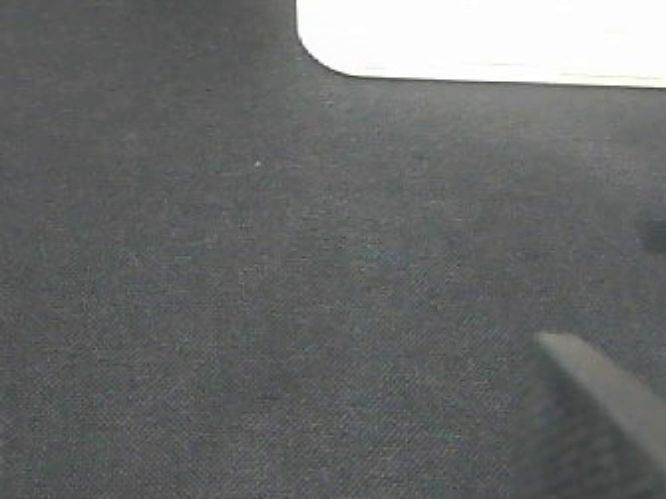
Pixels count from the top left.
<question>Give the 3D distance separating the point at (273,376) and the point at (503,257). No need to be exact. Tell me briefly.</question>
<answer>approx 11 cm</answer>
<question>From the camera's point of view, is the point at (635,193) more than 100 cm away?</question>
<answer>No.</answer>
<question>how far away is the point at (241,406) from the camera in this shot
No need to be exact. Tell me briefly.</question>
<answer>Somewhere near 38 cm.</answer>
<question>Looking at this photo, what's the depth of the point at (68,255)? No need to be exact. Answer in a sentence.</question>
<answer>The depth is 41 cm.</answer>
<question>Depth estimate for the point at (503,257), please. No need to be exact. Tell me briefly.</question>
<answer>Maybe 43 cm.</answer>
